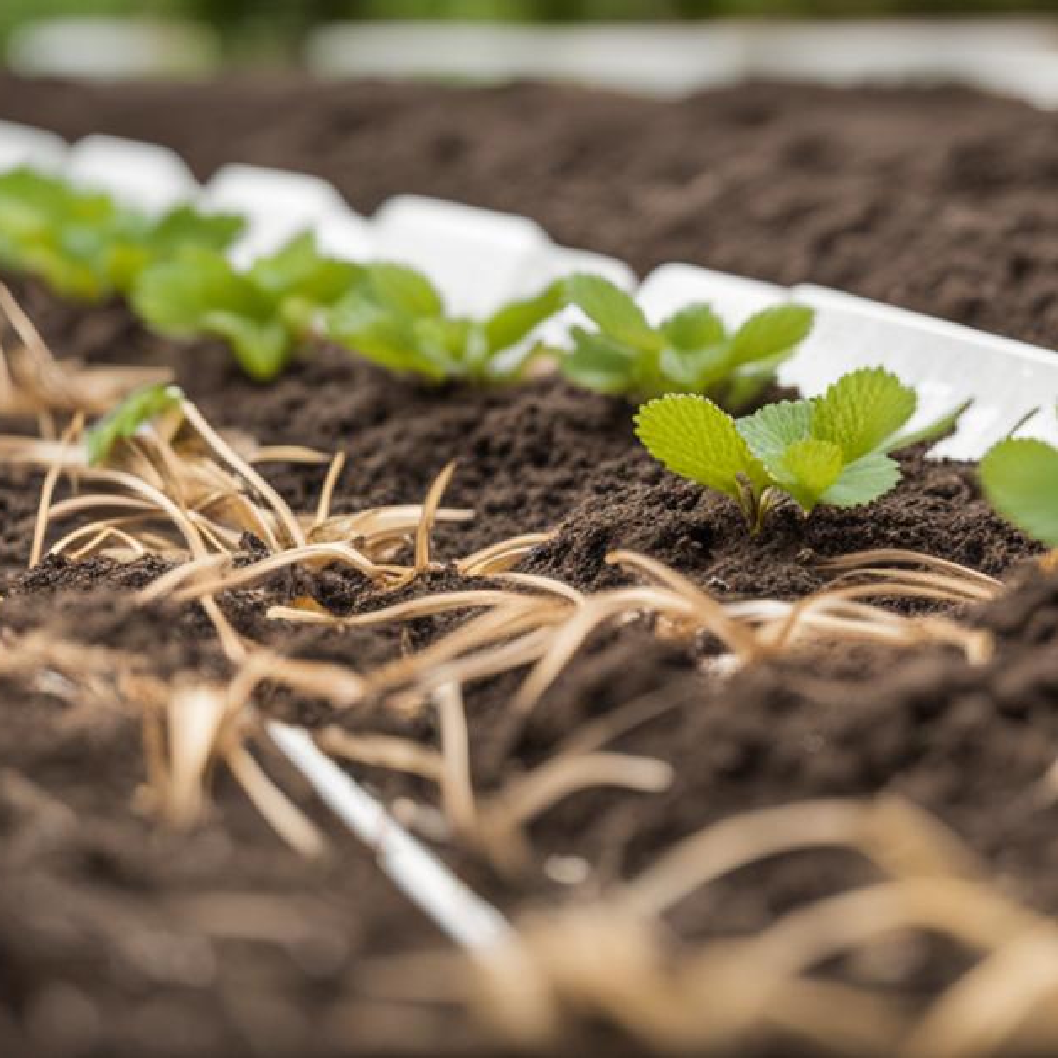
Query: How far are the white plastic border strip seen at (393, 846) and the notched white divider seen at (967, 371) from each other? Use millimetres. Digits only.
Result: 367
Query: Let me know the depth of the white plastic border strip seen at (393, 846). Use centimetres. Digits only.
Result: 66.7
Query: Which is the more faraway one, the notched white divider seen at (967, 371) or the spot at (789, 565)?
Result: notched white divider seen at (967, 371)
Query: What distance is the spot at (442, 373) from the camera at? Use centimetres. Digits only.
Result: 105.4
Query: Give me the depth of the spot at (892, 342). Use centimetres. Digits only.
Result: 100.8
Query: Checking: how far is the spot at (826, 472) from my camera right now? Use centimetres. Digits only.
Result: 82.0
